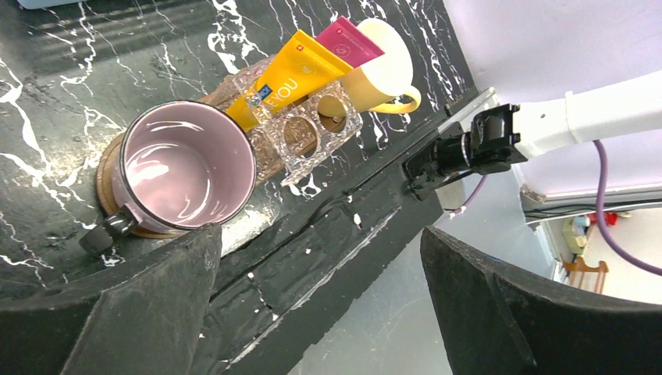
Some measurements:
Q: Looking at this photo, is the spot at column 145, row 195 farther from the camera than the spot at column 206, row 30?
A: no
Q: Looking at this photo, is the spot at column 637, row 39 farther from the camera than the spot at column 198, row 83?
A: yes
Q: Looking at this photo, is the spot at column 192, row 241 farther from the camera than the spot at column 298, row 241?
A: no
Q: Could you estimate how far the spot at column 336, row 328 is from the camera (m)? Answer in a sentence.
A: The camera is separated from the spot at column 336, row 328 by 0.415 meters.
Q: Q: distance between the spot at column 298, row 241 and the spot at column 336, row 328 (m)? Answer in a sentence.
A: The spot at column 336, row 328 lies at a distance from the spot at column 298, row 241 of about 0.118 meters.
